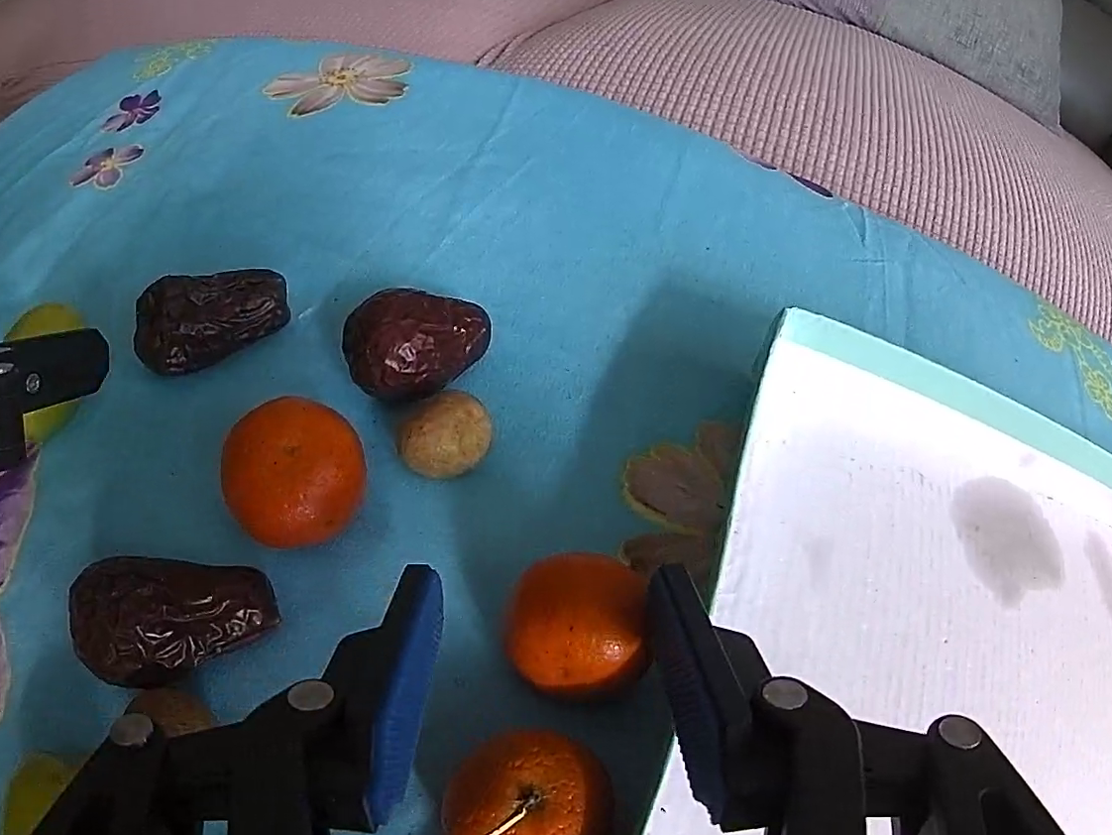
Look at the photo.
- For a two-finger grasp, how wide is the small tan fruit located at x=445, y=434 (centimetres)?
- 2.5 centimeters
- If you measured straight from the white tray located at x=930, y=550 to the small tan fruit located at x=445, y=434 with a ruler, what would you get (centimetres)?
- 14.9 centimeters
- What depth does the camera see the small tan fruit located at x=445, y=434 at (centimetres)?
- 15.5 centimeters
